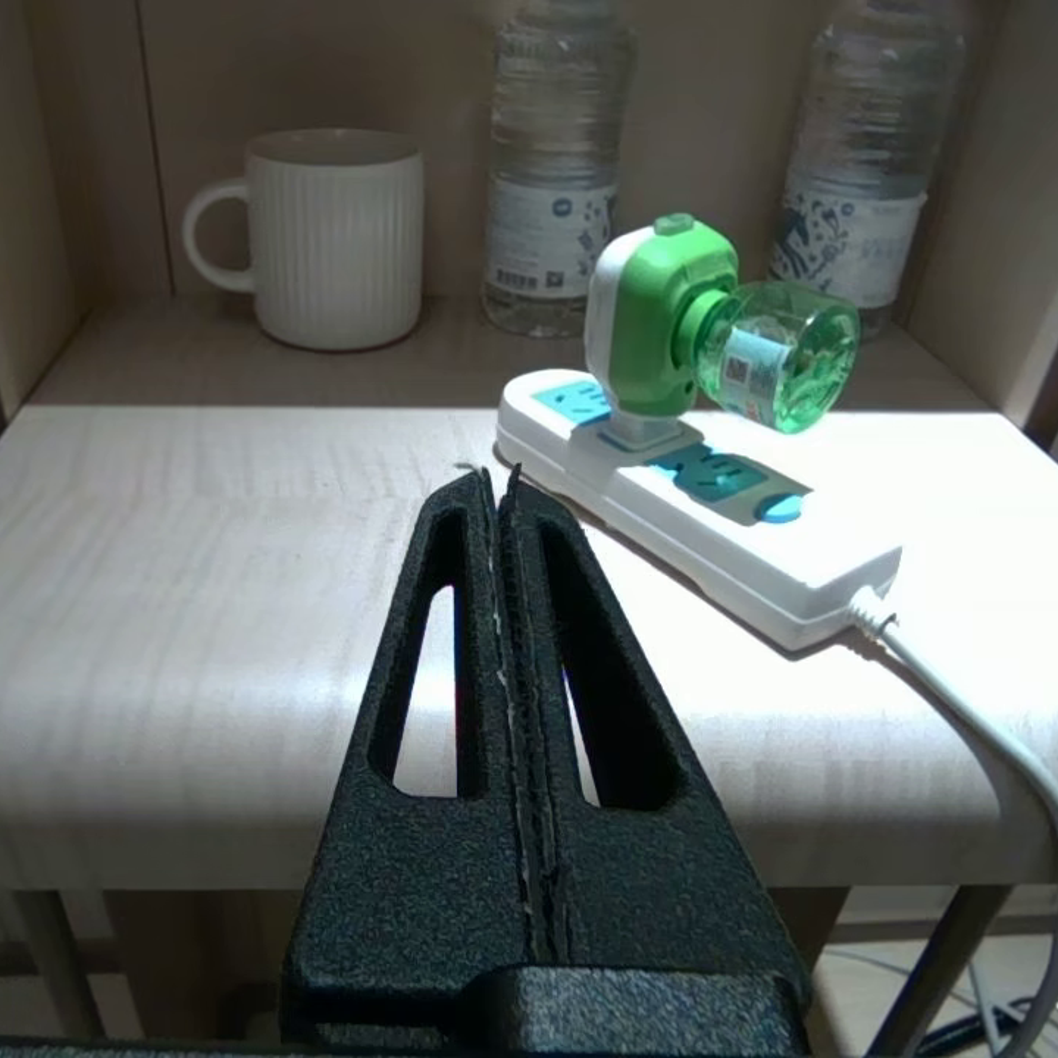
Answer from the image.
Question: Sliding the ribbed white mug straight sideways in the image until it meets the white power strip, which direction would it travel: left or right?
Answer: right

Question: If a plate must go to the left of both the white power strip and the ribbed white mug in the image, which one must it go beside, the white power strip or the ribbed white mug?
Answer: the ribbed white mug

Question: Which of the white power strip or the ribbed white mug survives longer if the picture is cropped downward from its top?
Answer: the white power strip

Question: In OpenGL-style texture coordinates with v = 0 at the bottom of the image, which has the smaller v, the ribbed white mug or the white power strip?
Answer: the white power strip

